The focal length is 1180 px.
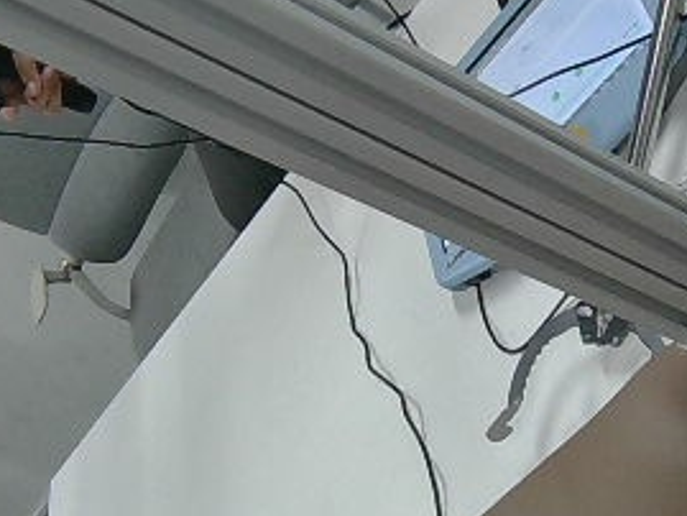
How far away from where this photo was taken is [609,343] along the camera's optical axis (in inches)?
31.39

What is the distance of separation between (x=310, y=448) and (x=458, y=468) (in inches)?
9.93

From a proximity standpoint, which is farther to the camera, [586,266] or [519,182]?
[586,266]

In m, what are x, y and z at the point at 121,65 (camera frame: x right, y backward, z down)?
(-0.077, -0.439, -0.068)

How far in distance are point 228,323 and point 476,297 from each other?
489mm

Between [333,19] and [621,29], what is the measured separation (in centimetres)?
50.3

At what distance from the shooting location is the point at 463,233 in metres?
0.52

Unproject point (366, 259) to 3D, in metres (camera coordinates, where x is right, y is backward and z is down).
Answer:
(0.023, -1.185, 0.002)

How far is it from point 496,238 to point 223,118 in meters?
0.13

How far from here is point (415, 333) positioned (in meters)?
1.06

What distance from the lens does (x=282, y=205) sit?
4.601 ft

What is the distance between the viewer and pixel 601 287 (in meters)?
0.55

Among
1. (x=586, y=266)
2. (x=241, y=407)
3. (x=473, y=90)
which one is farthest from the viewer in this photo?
(x=241, y=407)

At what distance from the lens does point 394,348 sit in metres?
1.08

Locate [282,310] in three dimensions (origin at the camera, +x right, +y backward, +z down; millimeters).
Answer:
(-66, -1310, 58)

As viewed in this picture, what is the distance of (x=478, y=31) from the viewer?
1.14m

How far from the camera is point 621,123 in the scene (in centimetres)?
85.9

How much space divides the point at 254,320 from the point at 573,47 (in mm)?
564

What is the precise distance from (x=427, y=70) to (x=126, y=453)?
3.882ft

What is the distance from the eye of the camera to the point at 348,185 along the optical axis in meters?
0.49

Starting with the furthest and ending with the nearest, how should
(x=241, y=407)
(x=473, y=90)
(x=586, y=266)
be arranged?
(x=241, y=407) > (x=586, y=266) > (x=473, y=90)

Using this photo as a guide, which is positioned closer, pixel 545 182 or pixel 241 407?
pixel 545 182
